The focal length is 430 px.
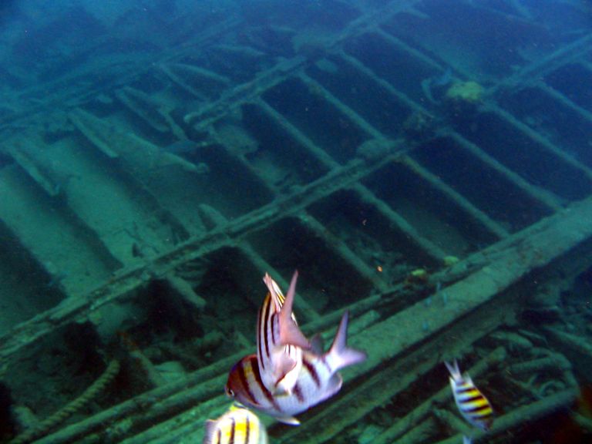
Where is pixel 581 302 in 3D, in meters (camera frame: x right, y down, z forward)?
(3.16, 0.89, 4.77)

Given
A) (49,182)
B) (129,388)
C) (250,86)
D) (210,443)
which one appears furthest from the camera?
(250,86)

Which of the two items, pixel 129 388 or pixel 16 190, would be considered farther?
pixel 16 190

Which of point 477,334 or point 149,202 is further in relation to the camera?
point 149,202

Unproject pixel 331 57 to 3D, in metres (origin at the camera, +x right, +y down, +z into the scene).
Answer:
(0.63, -2.87, 7.53)

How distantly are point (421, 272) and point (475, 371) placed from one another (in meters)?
0.96

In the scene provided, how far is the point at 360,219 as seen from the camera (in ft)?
18.1

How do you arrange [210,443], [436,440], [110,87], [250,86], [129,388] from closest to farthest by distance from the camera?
[210,443] → [436,440] → [129,388] → [250,86] → [110,87]

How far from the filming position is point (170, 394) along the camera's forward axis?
10.5 feet

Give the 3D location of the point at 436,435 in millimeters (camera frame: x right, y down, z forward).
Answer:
(1054, 1598, 3234)

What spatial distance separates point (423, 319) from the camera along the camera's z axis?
3.70 meters

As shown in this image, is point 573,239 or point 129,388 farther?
point 573,239

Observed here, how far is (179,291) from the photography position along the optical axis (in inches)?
162

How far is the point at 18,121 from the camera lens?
287 inches

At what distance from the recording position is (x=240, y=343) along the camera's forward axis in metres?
4.00

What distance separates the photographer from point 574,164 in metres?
5.62

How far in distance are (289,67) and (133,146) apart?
2858 mm

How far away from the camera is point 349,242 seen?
5.51m

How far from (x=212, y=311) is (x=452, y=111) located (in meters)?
4.41

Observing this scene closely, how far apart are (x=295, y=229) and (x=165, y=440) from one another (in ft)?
8.89

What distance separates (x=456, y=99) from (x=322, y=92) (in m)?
1.96

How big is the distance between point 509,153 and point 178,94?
581 centimetres

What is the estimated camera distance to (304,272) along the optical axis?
506 cm
